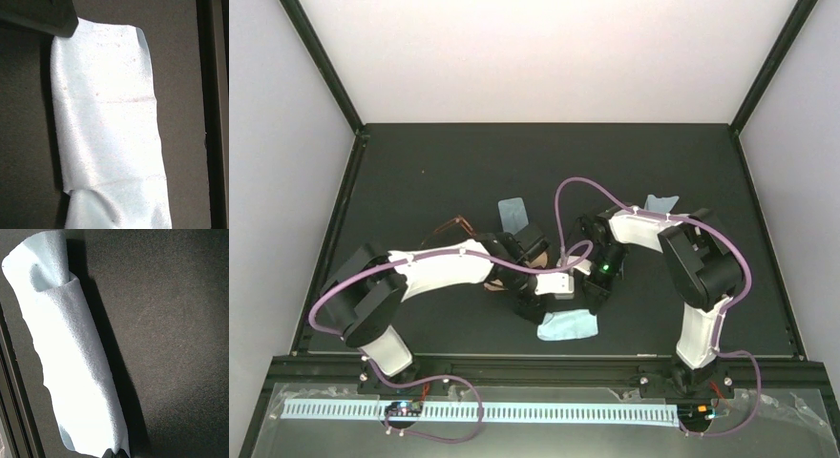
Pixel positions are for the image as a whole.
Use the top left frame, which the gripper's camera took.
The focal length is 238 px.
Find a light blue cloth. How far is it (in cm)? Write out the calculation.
Location: (108, 136)
Opposite edges: (57, 137), (157, 129)
Size in the image = sqrt((157 - 57)^2 + (137 - 129)^2) = 100 px
True size: about 6.3 cm
Depth = focal length * true size / size in the image = 238 * 6.3 / 100 = 15.0 cm
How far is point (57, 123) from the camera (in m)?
0.13
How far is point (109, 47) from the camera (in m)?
0.14
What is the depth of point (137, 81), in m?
0.15
